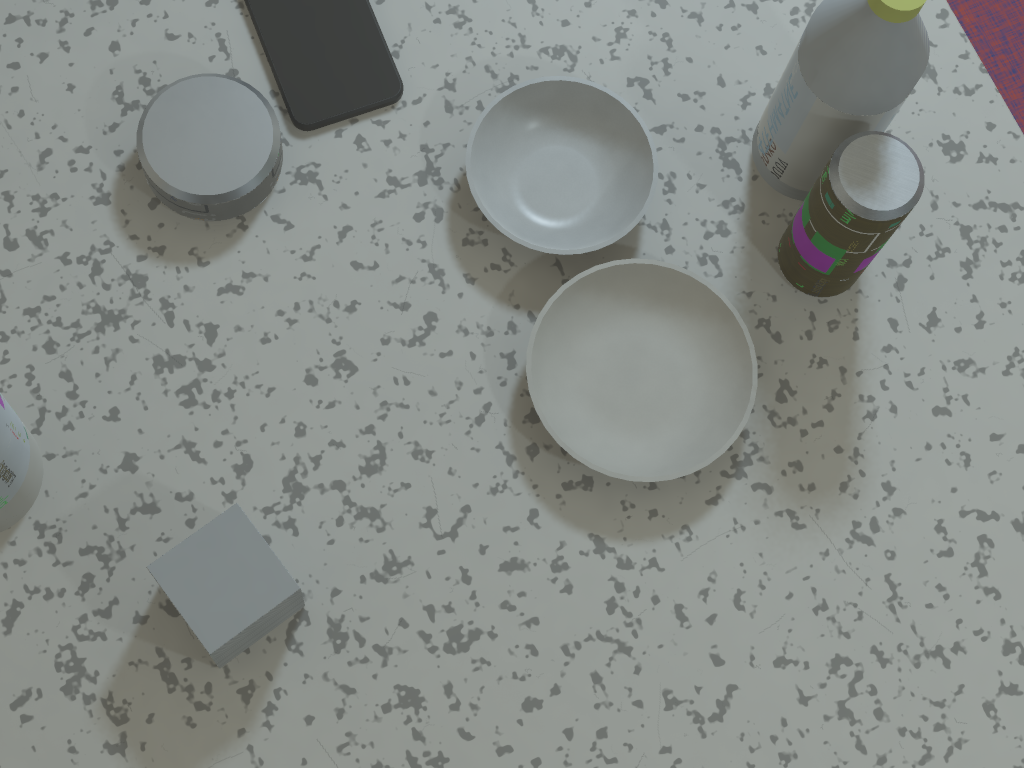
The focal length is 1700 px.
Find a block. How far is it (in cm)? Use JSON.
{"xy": [227, 585], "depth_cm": 91.1}
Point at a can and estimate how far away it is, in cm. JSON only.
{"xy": [210, 147], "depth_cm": 100.8}
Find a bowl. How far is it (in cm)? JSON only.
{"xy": [641, 370], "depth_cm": 102.2}
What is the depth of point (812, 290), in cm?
103.5
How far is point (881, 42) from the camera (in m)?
0.902
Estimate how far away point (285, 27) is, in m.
1.064
